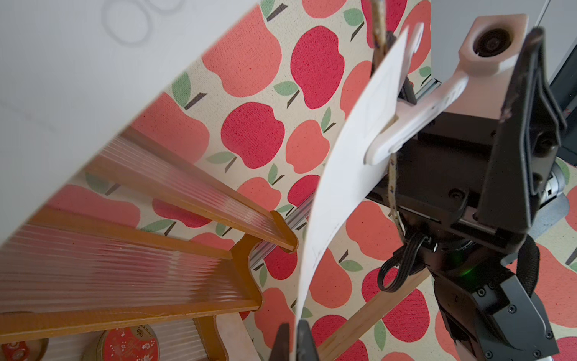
the surface at (406, 340) vs the surface at (226, 88) nearer: The surface at (226, 88).
the surface at (373, 303) vs the surface at (463, 344) nearer: The surface at (463, 344).
the surface at (521, 209) vs the surface at (235, 79) nearer: The surface at (521, 209).
the surface at (240, 54) depth (from camera): 45.2 cm.
est. distance the surface at (235, 79) to the surface at (373, 303): 42.4 cm.
distance from the surface at (226, 88) to the surface at (240, 54): 6.0 cm.
